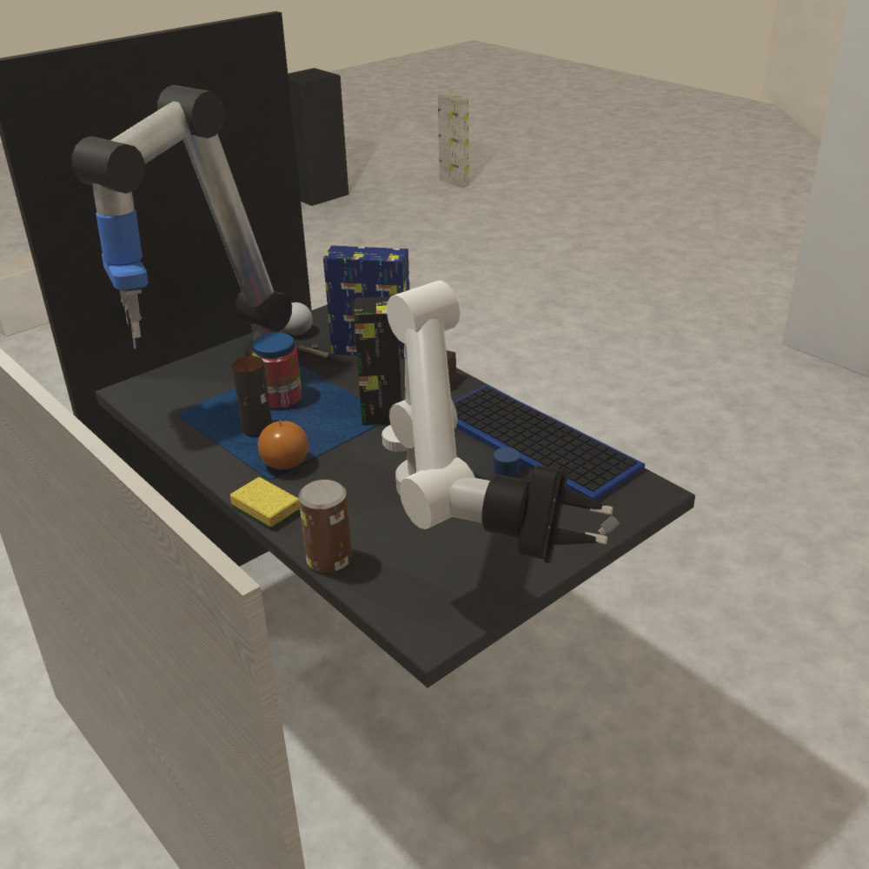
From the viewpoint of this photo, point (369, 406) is 171cm away.
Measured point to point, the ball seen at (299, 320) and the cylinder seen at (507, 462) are 63cm apart.
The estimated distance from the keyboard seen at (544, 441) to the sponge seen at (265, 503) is 47cm.
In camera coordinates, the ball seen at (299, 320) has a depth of 198cm.
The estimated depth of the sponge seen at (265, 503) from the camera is 150cm.
